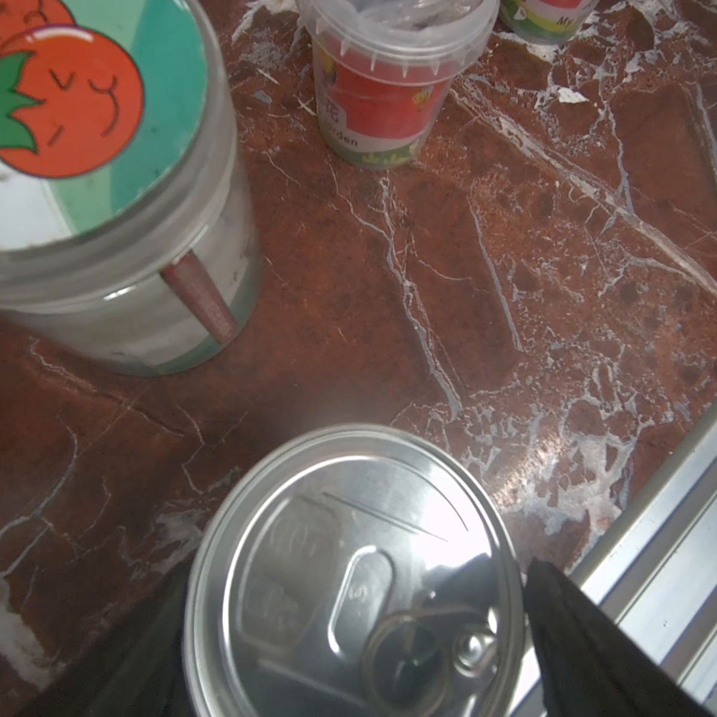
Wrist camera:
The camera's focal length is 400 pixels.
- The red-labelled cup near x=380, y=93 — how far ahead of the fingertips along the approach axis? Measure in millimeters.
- 101 mm
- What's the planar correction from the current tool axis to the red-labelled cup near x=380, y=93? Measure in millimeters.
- right 7 mm and up 101 mm
